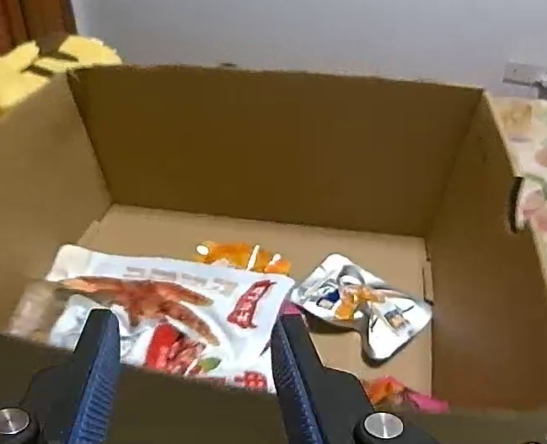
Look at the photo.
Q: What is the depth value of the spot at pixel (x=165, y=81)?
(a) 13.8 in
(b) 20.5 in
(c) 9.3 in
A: (a)
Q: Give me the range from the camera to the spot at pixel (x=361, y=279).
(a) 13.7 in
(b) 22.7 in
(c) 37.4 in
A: (a)
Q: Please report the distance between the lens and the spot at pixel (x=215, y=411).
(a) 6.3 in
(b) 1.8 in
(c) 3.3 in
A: (a)
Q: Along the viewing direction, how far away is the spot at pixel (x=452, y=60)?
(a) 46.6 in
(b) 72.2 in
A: (b)
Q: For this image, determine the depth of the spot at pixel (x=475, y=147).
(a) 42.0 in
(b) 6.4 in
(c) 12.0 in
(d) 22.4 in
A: (c)
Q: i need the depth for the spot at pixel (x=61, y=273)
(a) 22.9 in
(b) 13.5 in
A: (b)
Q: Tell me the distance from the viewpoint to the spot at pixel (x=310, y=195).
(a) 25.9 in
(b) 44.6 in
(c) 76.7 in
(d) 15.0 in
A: (d)
